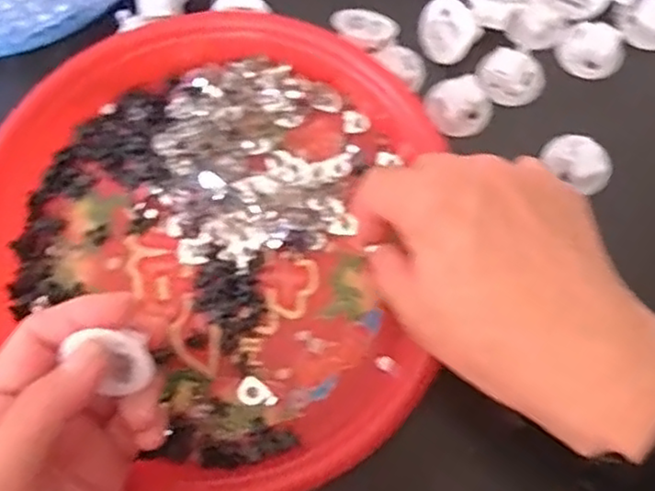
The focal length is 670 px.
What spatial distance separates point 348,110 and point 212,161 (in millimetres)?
78

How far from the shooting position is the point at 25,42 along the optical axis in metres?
0.372

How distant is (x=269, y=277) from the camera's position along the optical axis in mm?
339

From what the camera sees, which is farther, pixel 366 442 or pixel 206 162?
pixel 206 162

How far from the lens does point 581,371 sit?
0.665 feet

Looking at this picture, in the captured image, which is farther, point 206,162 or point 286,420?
point 206,162

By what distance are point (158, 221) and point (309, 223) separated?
78mm

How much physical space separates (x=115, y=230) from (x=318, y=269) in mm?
108

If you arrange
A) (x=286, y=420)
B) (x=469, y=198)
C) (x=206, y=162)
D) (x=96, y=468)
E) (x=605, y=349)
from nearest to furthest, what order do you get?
(x=605, y=349) < (x=469, y=198) < (x=96, y=468) < (x=286, y=420) < (x=206, y=162)

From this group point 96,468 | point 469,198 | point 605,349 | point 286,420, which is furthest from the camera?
point 286,420

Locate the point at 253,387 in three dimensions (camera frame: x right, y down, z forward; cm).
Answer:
(-3.6, 6.9, 32.8)

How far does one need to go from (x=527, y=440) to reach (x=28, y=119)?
0.963 feet

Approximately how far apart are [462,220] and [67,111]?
232 millimetres

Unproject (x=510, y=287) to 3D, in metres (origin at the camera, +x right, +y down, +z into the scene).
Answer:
(0.060, 0.014, 0.217)

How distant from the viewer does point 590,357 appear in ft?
0.663

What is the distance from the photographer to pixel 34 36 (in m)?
0.368

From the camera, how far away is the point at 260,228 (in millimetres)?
345

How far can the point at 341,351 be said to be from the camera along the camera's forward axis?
330 millimetres

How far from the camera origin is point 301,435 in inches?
12.54

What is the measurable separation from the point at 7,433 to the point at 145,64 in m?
0.208

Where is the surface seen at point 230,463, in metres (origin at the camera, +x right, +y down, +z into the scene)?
(-0.045, 0.102, 0.318)

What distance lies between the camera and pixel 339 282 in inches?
13.28

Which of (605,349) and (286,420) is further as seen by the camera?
(286,420)
